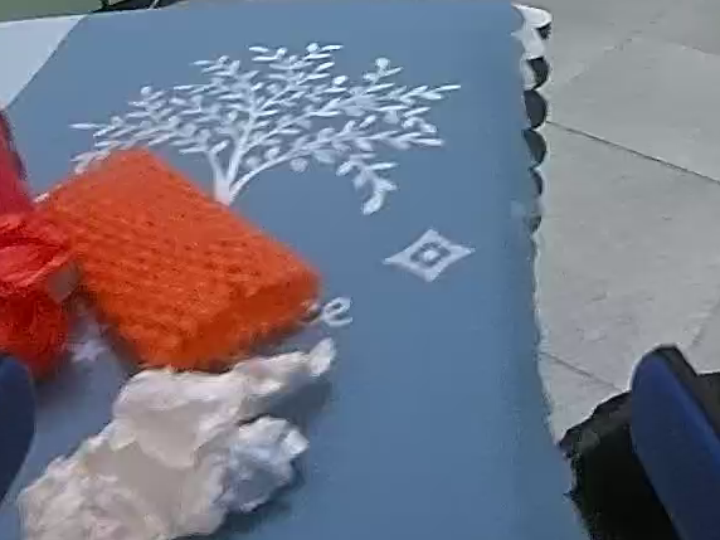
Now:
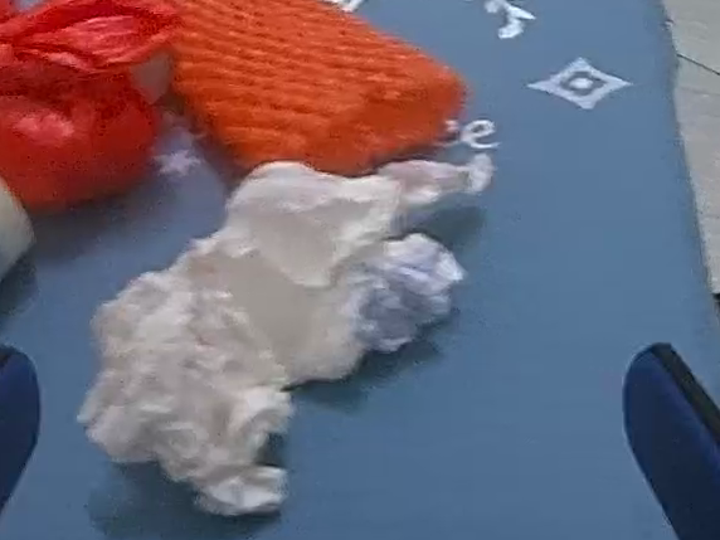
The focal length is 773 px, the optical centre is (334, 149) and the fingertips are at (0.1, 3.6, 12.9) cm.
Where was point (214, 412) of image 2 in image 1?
out of view
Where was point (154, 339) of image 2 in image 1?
[58, 516]
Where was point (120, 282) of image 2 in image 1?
[35, 469]
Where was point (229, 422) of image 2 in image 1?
out of view
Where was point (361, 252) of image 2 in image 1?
[217, 438]
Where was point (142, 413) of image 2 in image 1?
out of view
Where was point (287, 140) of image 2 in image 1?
[165, 340]
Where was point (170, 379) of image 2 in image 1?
out of view
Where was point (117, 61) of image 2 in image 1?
[23, 284]
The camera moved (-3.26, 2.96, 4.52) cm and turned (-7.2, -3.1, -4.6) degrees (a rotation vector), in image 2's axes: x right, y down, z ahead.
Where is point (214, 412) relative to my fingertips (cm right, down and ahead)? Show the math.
In image 1: out of view, so can't triangulate
Depth by eye ~ 13.8 cm
Right of the camera ~ -2.3 cm
Down from the camera ~ 4.9 cm
Offset = (right, down, depth) - fingertips = (-2.3, 4.9, 13.8) - (0.1, 3.6, 12.9) = (-2.4, 1.3, 0.9) cm
Would closing now pinch that exact spot? maybe
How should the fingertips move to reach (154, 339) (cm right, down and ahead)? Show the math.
In image 1: (58, 516)
Lens distortion: too large to triangulate
Depth by eye ~ 13.8 cm
Right of the camera ~ -3.4 cm
Down from the camera ~ 3.5 cm
Offset = (right, down, depth) - fingertips = (-3.4, 3.5, 13.8) - (0.1, 3.6, 12.9) = (-3.5, -0.1, 0.9) cm
Would closing now pinch that exact spot? maybe
